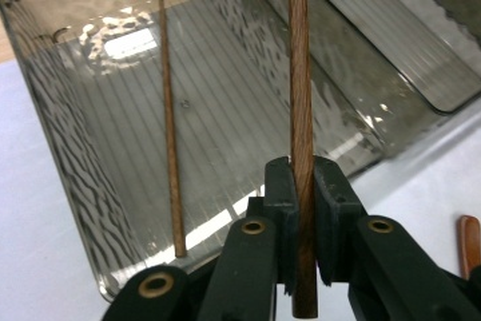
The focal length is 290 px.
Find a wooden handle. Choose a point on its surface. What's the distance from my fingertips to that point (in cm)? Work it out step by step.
Where the fingertips would meet: pixel (299, 180), depth ≈ 11.4 cm
Wooden handle: pixel (469, 224), depth ≈ 22.0 cm
Ahead = object depth − fingertip depth = 22.0 − 11.4 = 10.6 cm
Right of the fingertips ≈ 13.9 cm
Down from the fingertips ≈ 4.1 cm
Straight-line distance = √(ahead² + right² + down²) = √(10.6² + 13.9² + 4.1²) = 18.0 cm
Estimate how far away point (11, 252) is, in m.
0.190
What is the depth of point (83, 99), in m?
0.236
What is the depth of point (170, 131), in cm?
22.7
